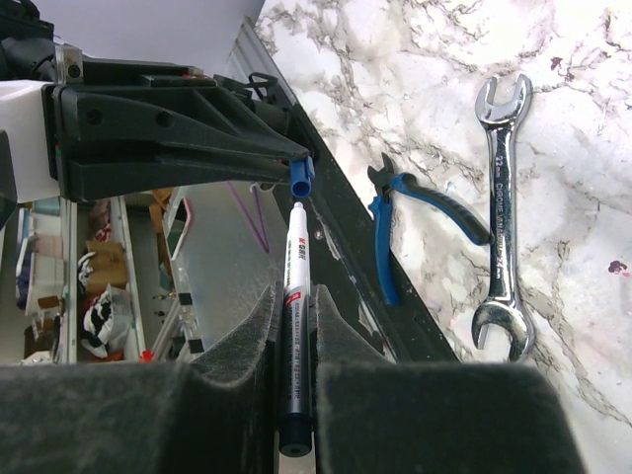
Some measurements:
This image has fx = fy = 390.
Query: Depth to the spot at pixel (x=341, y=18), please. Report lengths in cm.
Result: 48.4 centimetres
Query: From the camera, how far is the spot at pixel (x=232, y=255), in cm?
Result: 69.3 centimetres
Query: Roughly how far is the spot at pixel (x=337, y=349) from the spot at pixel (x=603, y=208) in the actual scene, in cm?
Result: 25.2 centimetres
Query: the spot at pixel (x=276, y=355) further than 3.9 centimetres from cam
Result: yes
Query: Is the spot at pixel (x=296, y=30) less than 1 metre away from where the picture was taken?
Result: yes
